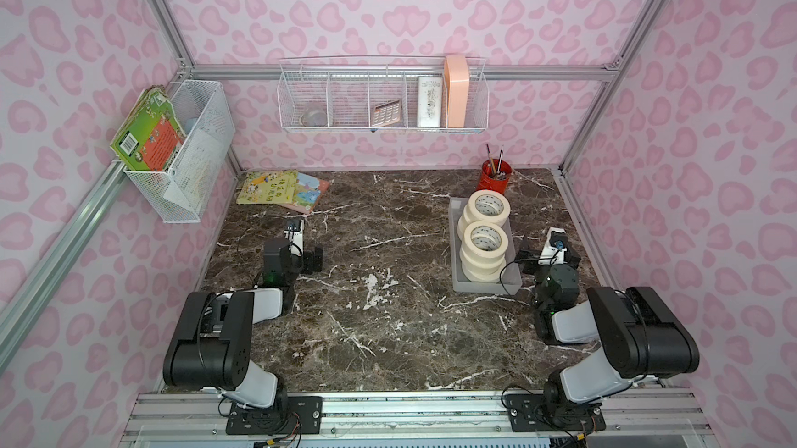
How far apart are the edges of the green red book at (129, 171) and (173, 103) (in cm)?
18.8
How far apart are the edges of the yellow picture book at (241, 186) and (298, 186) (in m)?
0.200
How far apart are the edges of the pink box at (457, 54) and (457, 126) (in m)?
0.184
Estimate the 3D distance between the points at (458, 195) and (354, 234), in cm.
37.7
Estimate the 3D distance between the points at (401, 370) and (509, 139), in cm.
81.3
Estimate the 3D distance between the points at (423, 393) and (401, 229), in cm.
45.3
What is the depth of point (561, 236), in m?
0.768
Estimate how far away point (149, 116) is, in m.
0.729
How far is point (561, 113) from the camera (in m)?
1.105
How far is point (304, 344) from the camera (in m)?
0.851
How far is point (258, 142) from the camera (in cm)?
118.8
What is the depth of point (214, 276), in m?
0.974
